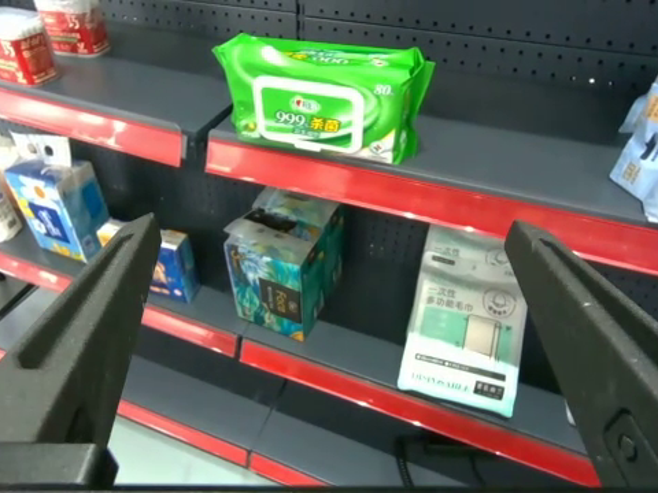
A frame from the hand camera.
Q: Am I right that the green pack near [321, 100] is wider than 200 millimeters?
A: No
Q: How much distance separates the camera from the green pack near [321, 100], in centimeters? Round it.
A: Close to 43 centimeters.
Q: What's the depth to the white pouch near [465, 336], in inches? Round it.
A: It's 27 inches away.
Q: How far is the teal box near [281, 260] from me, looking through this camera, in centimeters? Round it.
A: Maybe 67 centimeters.
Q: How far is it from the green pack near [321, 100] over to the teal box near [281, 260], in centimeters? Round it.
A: Just about 29 centimeters.
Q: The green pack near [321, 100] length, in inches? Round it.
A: Looks like 8 inches.
